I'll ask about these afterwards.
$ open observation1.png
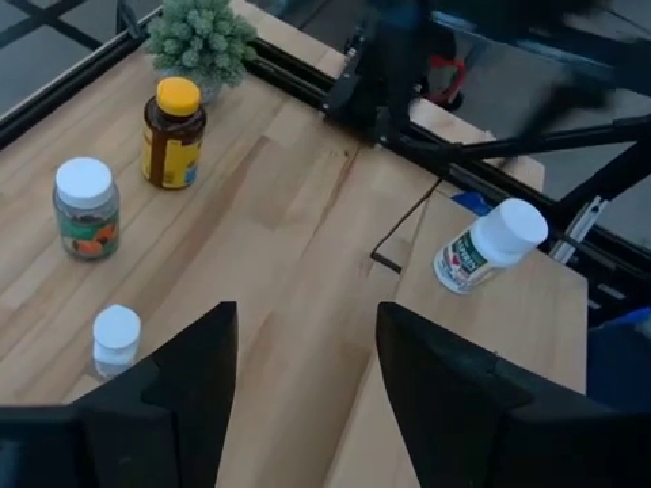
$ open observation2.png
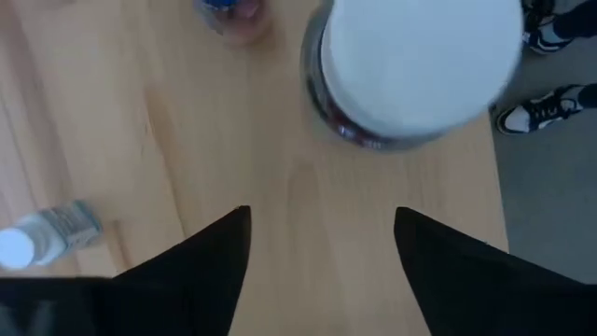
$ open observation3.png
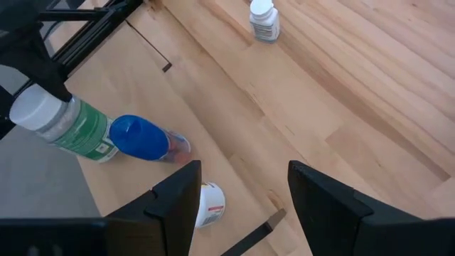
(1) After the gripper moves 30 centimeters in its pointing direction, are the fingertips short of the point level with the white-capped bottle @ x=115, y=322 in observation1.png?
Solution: no
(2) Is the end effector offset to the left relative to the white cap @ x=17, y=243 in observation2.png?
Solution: no
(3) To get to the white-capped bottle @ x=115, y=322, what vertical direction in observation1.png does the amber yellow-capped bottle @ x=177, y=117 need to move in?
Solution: down
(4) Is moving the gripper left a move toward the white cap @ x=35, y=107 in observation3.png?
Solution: yes
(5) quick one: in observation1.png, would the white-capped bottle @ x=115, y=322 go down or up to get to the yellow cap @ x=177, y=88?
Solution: up
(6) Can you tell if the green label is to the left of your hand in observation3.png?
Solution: yes
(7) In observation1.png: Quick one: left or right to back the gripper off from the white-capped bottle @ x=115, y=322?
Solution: right
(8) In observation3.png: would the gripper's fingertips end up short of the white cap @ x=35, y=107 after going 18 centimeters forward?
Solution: no
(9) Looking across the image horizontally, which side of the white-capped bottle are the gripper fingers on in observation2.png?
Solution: right
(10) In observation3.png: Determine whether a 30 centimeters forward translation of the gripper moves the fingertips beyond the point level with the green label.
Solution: yes
